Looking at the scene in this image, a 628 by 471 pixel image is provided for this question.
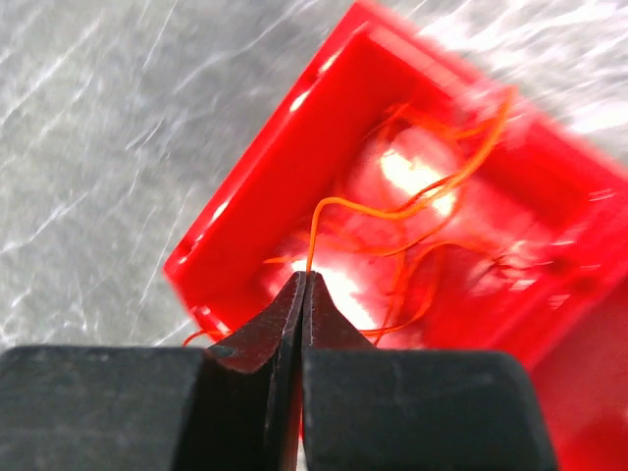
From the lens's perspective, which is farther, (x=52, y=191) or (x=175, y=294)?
(x=52, y=191)

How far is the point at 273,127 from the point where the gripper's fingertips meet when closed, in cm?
6.3

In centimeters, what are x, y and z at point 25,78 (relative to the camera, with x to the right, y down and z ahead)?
(-24.6, -12.8, 31.6)

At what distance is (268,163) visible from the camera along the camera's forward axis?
16.0 centimetres

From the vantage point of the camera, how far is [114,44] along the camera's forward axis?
0.285m

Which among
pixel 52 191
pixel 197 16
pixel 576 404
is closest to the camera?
pixel 576 404

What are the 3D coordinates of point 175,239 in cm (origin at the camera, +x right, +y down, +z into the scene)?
(-10.1, 0.4, 26.6)

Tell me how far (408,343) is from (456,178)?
0.093 metres

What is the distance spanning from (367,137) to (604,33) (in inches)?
4.88

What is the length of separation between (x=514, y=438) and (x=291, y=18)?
0.851 ft

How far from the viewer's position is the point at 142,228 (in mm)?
275

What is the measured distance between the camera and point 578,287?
0.121 m

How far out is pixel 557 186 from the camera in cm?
13.9

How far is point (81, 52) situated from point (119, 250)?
158 millimetres

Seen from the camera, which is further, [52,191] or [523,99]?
[52,191]

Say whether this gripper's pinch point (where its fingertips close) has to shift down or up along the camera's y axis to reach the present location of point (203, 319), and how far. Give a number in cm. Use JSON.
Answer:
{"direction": "down", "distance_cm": 2.8}

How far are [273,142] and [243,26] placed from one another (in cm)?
14.0

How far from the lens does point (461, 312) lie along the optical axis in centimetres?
20.3

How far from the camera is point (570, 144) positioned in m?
0.122

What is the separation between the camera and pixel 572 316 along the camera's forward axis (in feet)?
0.399

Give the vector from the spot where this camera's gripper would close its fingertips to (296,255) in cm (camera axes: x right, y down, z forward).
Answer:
(-1.0, -0.5, 8.4)

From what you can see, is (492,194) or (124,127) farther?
(124,127)

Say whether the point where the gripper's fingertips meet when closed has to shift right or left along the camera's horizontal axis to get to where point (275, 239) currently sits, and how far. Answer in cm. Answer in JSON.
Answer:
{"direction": "left", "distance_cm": 2.2}

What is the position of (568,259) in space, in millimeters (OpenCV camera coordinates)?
(79, 8, 122)

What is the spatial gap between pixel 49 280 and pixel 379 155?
0.279 m

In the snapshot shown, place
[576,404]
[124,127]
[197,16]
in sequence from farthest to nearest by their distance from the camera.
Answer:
[124,127]
[197,16]
[576,404]

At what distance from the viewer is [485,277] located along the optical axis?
0.654ft
